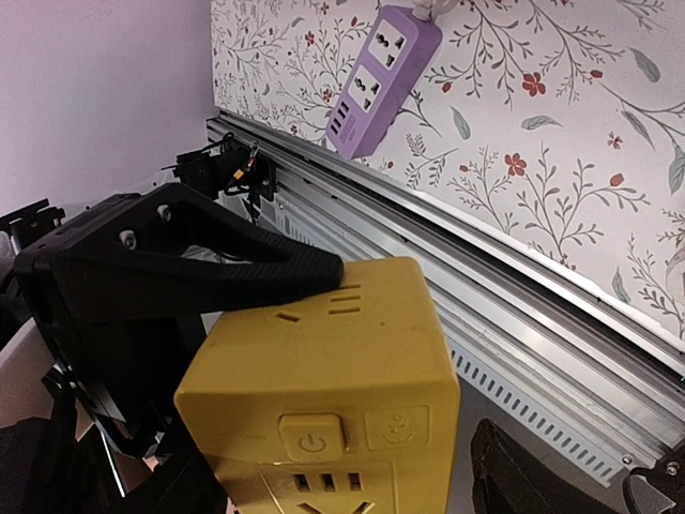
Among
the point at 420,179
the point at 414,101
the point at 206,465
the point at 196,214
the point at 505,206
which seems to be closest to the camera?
the point at 206,465

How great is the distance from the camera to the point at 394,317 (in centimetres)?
8.4

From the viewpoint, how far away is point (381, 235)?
1.324 ft

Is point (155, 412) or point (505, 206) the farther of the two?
point (505, 206)

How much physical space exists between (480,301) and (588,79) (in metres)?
0.21

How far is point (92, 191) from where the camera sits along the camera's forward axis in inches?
24.99

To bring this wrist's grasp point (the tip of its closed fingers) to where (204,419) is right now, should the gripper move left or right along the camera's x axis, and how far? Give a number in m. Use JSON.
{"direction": "left", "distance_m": 0.032}

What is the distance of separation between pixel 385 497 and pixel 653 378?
10.24 inches

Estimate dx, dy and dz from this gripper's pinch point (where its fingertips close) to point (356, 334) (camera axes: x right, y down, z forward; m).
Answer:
(0.002, -0.035, -0.013)

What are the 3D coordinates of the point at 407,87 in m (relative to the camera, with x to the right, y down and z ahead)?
(0.055, -0.147, 0.295)

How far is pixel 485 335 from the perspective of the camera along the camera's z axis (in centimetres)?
32.8

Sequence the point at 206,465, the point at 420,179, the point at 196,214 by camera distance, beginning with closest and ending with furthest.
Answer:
1. the point at 206,465
2. the point at 196,214
3. the point at 420,179

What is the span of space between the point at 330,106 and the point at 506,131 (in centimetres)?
22.1

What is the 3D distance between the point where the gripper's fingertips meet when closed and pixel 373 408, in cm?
3.6

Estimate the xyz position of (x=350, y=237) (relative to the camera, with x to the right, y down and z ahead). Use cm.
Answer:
(0.8, -2.2, 45.1)

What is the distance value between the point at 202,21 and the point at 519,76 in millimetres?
662

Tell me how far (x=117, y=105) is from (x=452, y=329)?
2.324 feet

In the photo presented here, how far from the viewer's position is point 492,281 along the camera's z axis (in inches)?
12.02

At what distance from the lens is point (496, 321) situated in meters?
0.31

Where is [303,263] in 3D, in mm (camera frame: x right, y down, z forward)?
(-11, 2, 103)

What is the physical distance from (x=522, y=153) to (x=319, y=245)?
1.067ft

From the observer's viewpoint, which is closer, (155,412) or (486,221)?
(155,412)

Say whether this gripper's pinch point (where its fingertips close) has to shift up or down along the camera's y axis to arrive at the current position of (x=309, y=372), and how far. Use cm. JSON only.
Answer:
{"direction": "up", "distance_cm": 3.0}

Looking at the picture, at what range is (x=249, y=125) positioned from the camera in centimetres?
61.1

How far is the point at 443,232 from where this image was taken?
1.174ft

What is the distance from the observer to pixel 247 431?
2.78 inches

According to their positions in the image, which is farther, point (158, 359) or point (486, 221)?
point (486, 221)
